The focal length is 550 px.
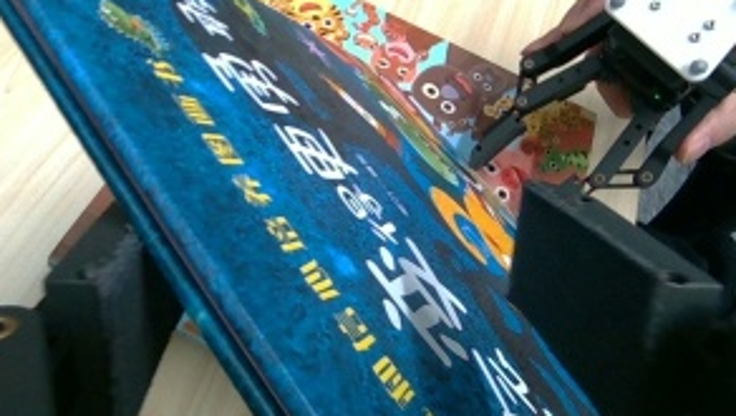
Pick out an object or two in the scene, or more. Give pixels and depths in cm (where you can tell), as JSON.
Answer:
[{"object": "flat book", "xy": [424, 66], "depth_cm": 38.1}, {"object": "blue book", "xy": [311, 190]}]

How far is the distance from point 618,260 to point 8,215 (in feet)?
1.034

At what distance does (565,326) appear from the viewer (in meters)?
0.090

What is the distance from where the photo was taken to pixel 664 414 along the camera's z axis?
3.01 inches

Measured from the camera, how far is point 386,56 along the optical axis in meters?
0.375

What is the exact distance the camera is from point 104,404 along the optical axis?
0.070m

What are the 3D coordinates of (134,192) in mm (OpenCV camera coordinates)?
(-30, -2, 67)

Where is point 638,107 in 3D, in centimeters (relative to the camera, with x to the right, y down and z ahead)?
(14.4, -5.5, 30.9)

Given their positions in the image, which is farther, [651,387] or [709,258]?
[709,258]

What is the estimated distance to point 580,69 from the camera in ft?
1.032

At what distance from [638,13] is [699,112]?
66mm

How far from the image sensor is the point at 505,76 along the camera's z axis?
0.399 meters

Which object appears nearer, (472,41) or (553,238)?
(553,238)

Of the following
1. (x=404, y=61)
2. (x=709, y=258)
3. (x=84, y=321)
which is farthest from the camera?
(x=709, y=258)

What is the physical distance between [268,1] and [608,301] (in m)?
0.344

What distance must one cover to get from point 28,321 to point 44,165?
11.40 inches

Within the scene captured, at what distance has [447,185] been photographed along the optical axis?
243mm

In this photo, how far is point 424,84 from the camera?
1.226ft
